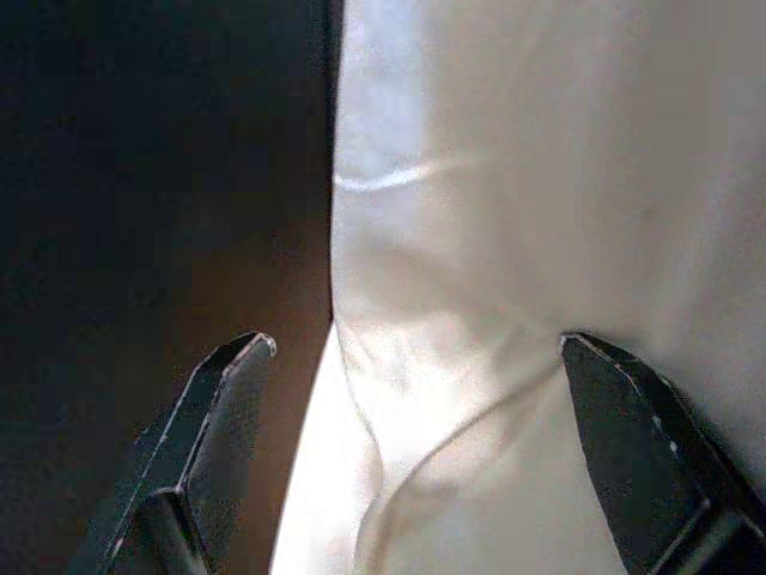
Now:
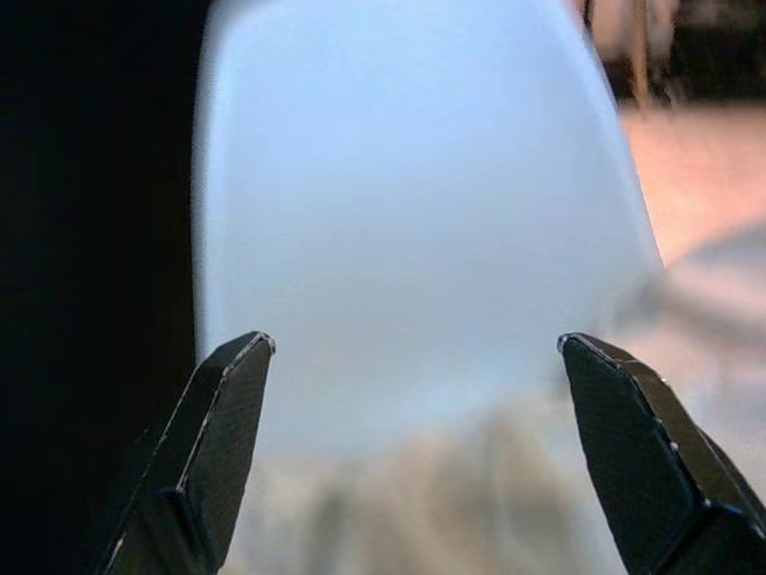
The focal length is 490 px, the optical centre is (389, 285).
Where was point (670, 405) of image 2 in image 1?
on the gripper
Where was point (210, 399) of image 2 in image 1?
on the gripper
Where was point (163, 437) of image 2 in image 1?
on the gripper
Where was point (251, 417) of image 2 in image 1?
on the gripper
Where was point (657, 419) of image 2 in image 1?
on the gripper
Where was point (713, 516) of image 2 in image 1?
on the gripper
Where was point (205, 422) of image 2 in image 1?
on the gripper
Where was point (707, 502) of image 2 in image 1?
on the gripper
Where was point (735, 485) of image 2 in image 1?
on the gripper
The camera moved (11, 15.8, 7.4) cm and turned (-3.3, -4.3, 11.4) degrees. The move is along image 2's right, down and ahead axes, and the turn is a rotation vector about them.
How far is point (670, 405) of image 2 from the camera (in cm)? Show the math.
In image 1: it moves with the camera, so can't triangulate
Estimated depth ≈ 7.8 cm
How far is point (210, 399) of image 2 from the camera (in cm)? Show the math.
In image 1: it moves with the camera, so can't triangulate
Estimated depth ≈ 7.9 cm
